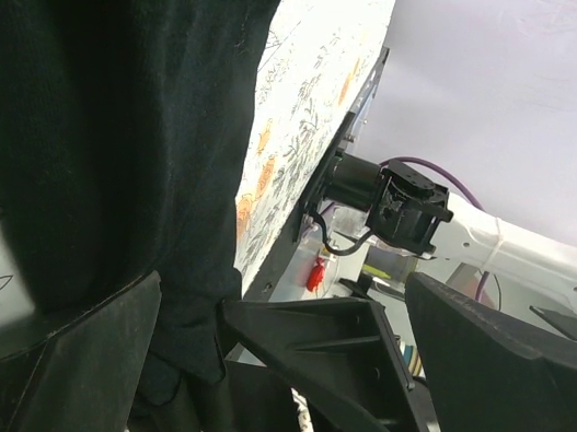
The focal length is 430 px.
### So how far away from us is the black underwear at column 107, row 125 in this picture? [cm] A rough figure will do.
Somewhere near 9 cm.

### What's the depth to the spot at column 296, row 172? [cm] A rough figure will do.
Around 37 cm.

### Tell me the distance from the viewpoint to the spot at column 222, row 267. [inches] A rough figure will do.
About 7 in from the camera.

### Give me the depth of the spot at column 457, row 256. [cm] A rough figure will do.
That's 48 cm.

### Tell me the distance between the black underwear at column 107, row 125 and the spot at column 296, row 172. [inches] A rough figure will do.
Around 11 in, point to point.

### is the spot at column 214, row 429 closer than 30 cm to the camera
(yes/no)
yes

